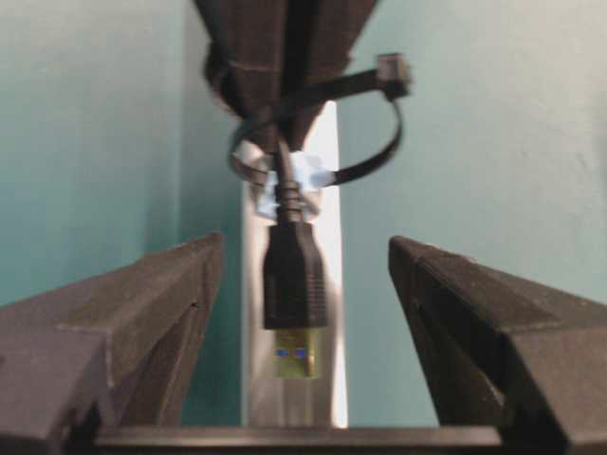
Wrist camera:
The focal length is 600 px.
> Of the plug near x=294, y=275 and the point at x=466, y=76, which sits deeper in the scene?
The point at x=466, y=76, by depth.
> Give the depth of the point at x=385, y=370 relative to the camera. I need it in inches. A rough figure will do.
Looks like 8 in.
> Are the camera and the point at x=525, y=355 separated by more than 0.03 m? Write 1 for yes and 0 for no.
1
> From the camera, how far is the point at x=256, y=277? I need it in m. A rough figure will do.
Close to 0.18 m.
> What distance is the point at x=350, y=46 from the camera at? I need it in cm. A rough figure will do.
Estimated at 14 cm.
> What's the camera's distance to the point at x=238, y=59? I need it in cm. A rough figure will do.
About 14 cm.
